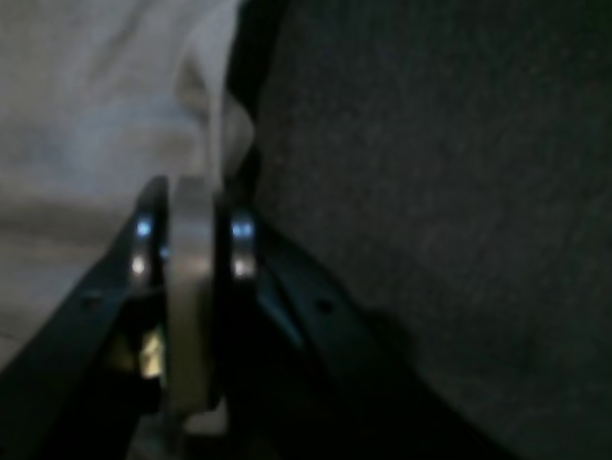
Prompt: Work out how far pixel (585,190) is from the camera's viewpoint.
Response: 13 cm

Prompt: So how far is pixel (507,379) from pixel (196,72)?
Response: 10 cm

Prompt: Estimate how far from the lens pixel (62,115) is.
Response: 13 cm

Prompt: Guess how far pixel (279,154) is from the lens.
Response: 13 cm

Prompt: Say how far pixel (585,190) is from pixel (100,77).
Response: 11 cm

Prompt: Looking at this photo, what's the depth of pixel (100,77)?
Response: 13 cm

Prompt: Pixel (484,399) and pixel (279,154): distance?
Response: 7 cm

